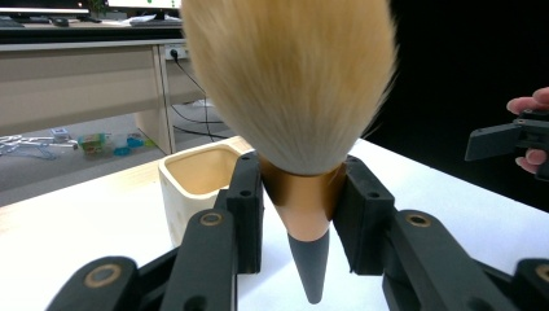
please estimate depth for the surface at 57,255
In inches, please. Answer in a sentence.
Along the camera's viewing axis, the surface at 57,255 is 11.7in out.
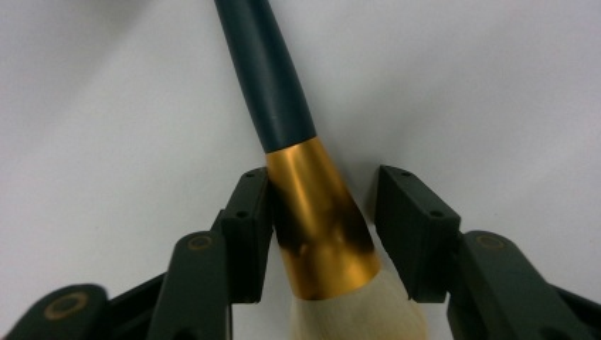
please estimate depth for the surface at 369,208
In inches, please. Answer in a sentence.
Along the camera's viewing axis, the surface at 369,208 is 4.0in out.
